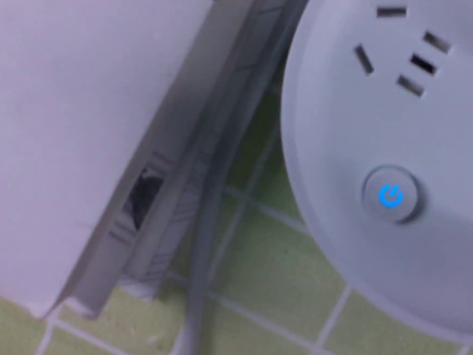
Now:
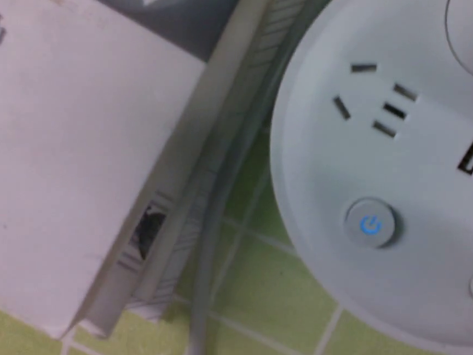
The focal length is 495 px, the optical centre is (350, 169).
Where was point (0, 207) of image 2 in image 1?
out of view
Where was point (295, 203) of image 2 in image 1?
[307, 169]
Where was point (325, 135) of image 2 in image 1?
[343, 93]
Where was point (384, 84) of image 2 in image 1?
[413, 32]
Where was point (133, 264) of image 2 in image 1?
[126, 235]
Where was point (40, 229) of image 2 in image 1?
[22, 189]
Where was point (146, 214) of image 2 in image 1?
[141, 178]
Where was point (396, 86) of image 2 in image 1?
[426, 34]
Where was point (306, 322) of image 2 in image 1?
[312, 305]
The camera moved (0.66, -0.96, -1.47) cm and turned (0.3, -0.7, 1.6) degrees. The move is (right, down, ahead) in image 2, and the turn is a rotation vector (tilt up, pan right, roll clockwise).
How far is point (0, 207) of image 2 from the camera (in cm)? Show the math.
Same point in image 1: out of view, so can't triangulate
Estimated depth ≈ 15.2 cm
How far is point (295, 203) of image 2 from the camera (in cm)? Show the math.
Same point in image 1: (307, 169)
Lens distortion: small
With the camera's turn undone = (307, 169) rotated by (-0.3, 0.7, -1.6) degrees = (313, 173)
Disparity in y = 173 − 203 = -30 px
Pixels from centre = 173 − 169 = 4 px
Depth = (focal length × move down − pixels from centre × move ahead) ÷ disparity = (495 × (-0.96) − 4 × (-1.47)) ÷ (-30) = (-475.2 − (-5.88)) ÷ (-30) = -469.32 ÷ (-30) = 15.6 cm
